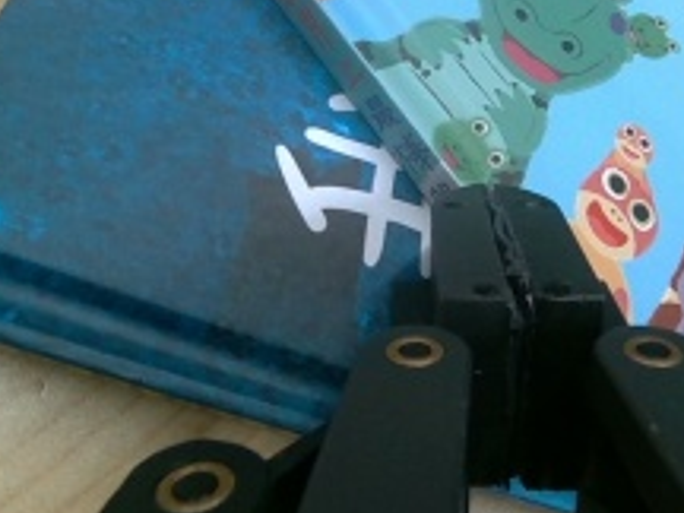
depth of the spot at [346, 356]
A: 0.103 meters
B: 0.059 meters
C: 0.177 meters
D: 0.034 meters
A
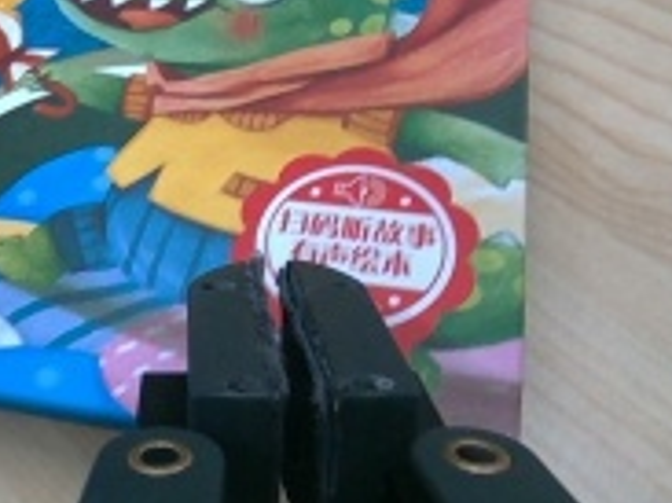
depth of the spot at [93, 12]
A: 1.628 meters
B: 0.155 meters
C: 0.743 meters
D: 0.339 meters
B
